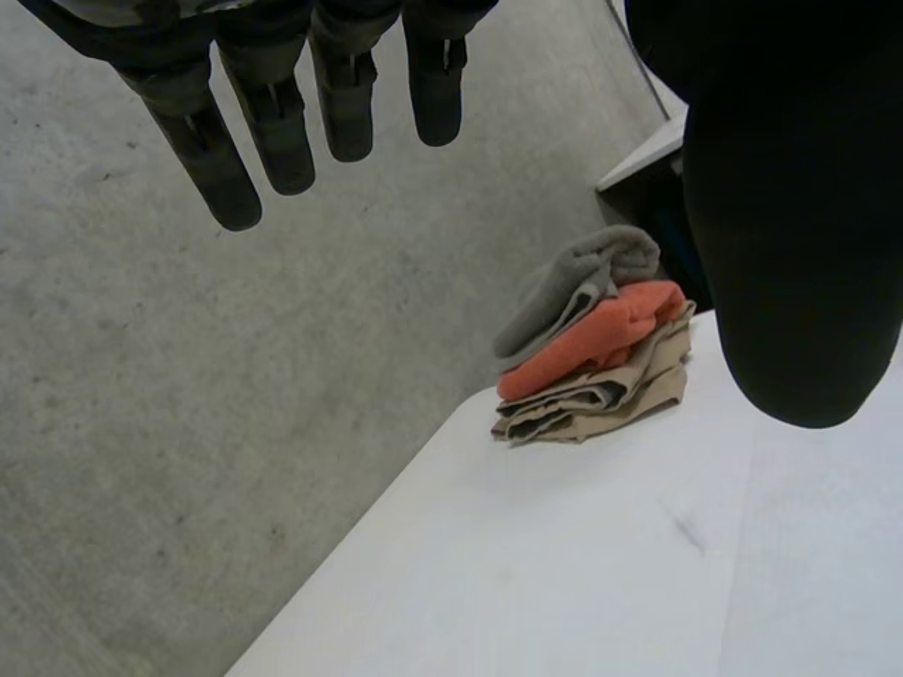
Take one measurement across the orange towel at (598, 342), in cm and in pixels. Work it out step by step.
Actual span ≈ 21.5 cm
Endpoints: (526, 397), (675, 285)
Span in pixels = √((675 - 526)² + (397 - 285)²) = 186 px
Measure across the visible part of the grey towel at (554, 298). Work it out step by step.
Actual span ≈ 22.1 cm
Endpoints: (497, 336), (648, 237)
Span in pixels = √((648 - 497)² + (336 - 237)²) = 181 px
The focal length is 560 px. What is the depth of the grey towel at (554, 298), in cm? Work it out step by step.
Depth = focal length · actual span / span in pixels = 560 · 22.1 / 181 = 68.4 cm
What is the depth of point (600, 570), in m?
0.420
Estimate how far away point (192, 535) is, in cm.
64.1
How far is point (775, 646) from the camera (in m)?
0.294
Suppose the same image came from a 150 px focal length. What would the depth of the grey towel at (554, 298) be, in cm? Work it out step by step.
Depth = focal length · actual span / span in pixels = 150 · 22.1 / 181 = 18.3 cm
